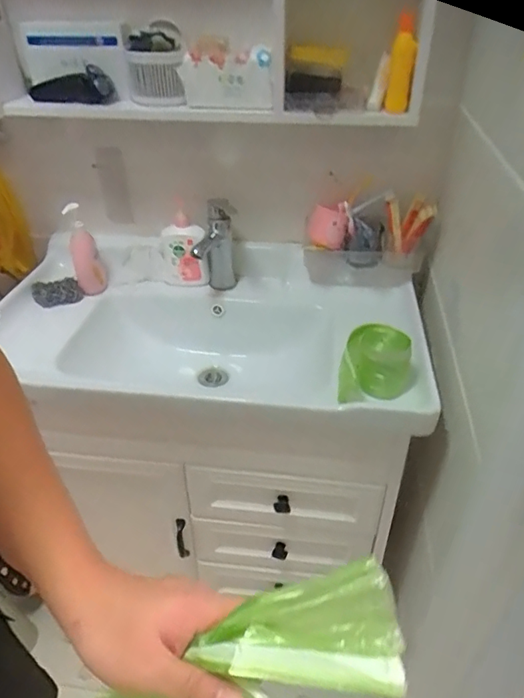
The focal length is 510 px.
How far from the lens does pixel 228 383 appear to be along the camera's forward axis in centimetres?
104.7

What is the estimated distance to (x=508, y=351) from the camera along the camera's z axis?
1141 mm

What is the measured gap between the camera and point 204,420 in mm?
801

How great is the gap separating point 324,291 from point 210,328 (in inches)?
9.78

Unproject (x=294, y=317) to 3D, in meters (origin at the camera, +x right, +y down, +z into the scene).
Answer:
(0.066, -0.065, 1.044)

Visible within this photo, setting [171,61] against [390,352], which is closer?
[390,352]

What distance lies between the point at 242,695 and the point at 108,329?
34.26 inches

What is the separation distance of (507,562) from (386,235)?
60.3 cm

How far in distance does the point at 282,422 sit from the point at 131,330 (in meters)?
0.450

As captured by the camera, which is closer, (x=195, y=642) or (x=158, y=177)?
(x=195, y=642)

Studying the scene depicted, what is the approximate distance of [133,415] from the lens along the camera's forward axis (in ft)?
2.639

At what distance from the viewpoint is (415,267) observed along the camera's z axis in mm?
968

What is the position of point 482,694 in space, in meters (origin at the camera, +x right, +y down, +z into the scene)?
(0.384, 0.602, 0.886)

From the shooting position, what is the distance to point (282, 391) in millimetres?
1028

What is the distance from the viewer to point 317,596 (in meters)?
0.308

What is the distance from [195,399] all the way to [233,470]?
0.617 feet

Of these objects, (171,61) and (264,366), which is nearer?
(171,61)

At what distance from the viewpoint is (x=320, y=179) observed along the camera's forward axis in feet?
3.168

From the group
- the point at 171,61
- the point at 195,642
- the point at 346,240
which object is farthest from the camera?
the point at 346,240

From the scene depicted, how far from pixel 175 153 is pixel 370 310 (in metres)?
0.485

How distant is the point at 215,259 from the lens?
3.418 ft

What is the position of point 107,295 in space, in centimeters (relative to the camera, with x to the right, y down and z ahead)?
(-33.4, -11.5, 109.7)

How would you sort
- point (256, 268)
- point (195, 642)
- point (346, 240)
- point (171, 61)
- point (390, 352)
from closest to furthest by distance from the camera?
point (195, 642), point (390, 352), point (171, 61), point (346, 240), point (256, 268)
